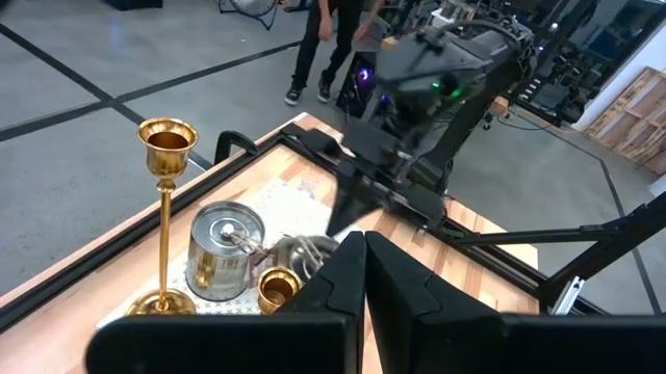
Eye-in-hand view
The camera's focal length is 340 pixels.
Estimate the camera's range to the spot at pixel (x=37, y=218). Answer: 141cm
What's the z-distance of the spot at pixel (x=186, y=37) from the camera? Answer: 302cm
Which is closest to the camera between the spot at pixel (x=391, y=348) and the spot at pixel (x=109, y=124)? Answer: the spot at pixel (x=391, y=348)
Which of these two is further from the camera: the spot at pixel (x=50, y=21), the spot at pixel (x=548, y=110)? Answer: the spot at pixel (x=50, y=21)
